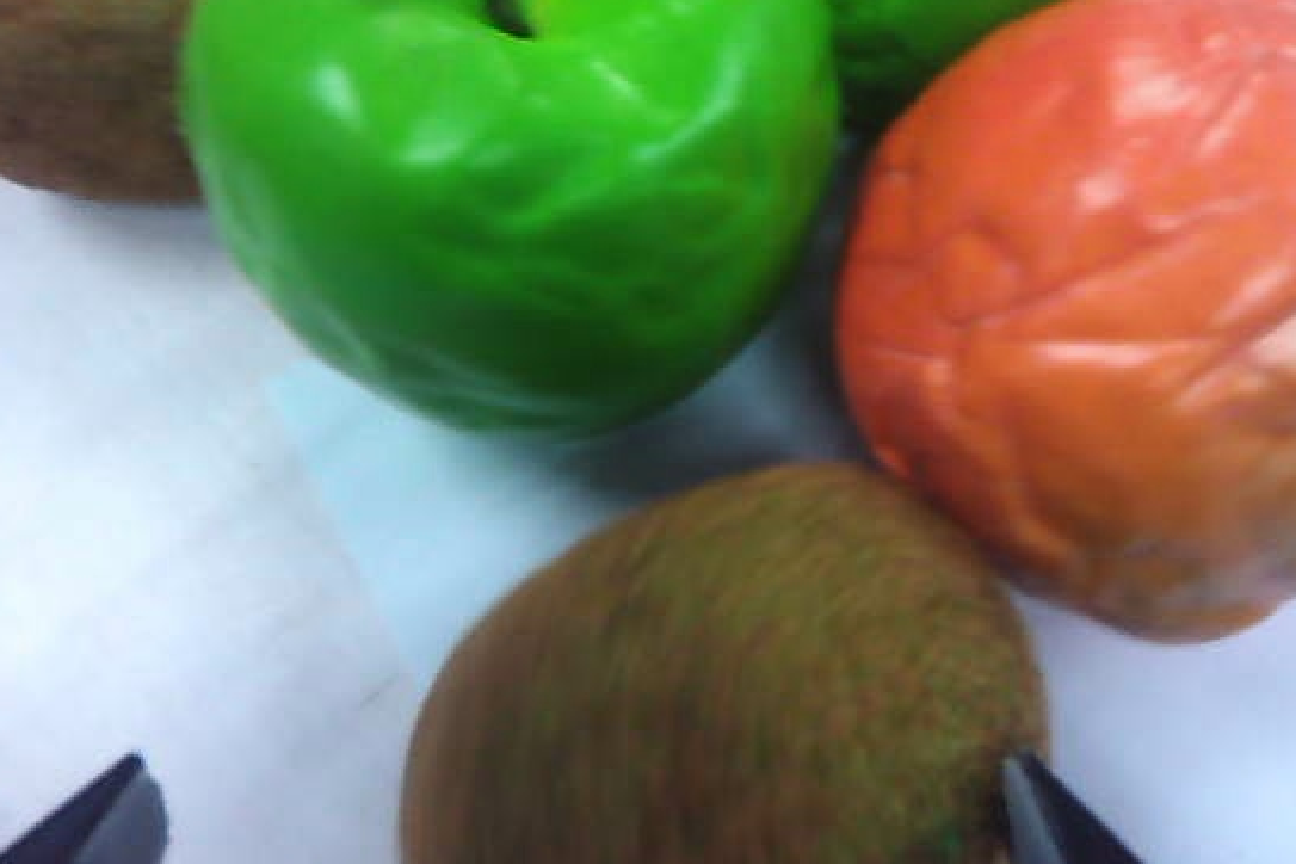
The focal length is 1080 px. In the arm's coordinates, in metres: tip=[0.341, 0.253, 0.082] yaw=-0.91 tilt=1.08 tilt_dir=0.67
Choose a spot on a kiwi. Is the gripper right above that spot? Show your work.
Kiwi: pixel (753, 707)
Spot straight below the gripper: (581, 772)
Gap right in the picture ≈ 0.015 m
Gap up in the picture ≈ 0.006 m
Picture right, in the arm's axes = (cos(yaw), sin(yaw)) = (cos(-0.91), sin(-0.91)) = (0.614, -0.790)
Picture up, in the arm's axes = (-sin(yaw), cos(yaw)) = (0.790, 0.614)
Move = gap right * picture right + gap up * picture up = 0.015 * (0.614, -0.790) + 0.006 * (0.790, 0.614) = (0.014, -0.008) m
Target = tip + move = (0.341, 0.253) + (0.014, -0.008) = (0.355, 0.245) m
Distance to move = sqrt(0.014^2 + (-0.008)^2) = 0.016 m
Lined up (within 0.02 m)? 0.016 < 0.02, so yes
